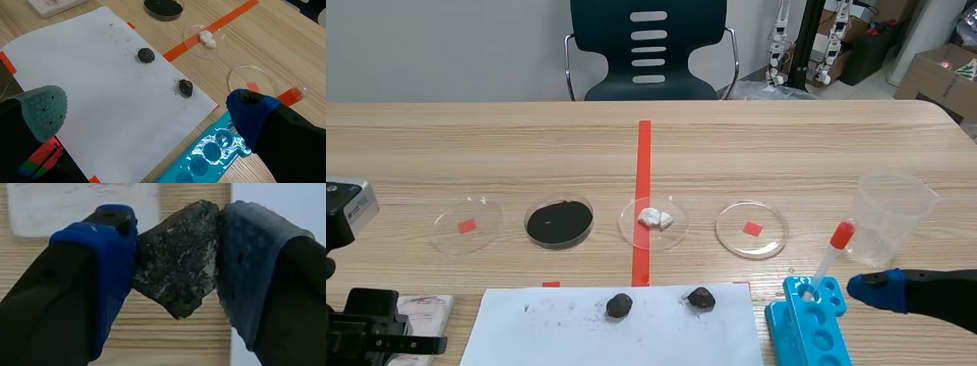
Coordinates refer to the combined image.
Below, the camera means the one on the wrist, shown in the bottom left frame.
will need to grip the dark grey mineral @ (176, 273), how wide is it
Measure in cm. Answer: For the dark grey mineral @ (176, 273), the width is 2.1 cm.
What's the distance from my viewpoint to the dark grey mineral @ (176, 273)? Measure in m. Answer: The camera is separated from the dark grey mineral @ (176, 273) by 0.129 m.
